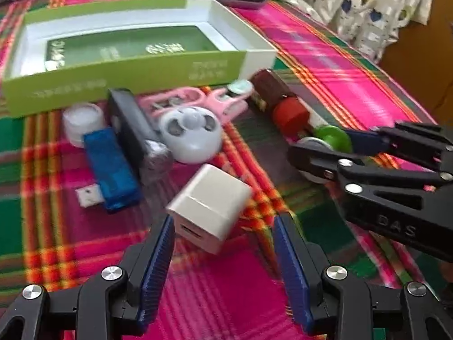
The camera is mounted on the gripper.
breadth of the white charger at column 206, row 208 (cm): 3
